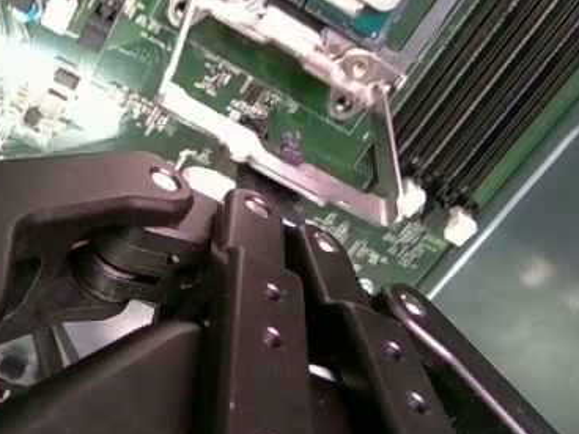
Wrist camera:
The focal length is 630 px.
Prompt: what is distance of the point at column 559, row 334 to the camera
Roughly is fine.
Response: 18 centimeters

Prompt: Any idea how far the point at column 394, row 153 is from the point at column 232, row 376? Roughly is fine.
Response: 13 centimeters

Prompt: Estimate how far the point at column 219, row 393 lies from the point at column 258, row 214 in the physical scene. Roughly is fine.
Response: 6 centimeters

Prompt: Under 30 centimeters from the camera, the point at column 394, row 153? Reply YES or NO.
Response: YES

Prompt: Depth of the point at column 232, row 376 from the viewer? Roughly is fine.
Response: 7 centimeters

Prompt: Let me know the depth of the point at column 384, row 431. Roughly is fine.
Response: 8 centimeters

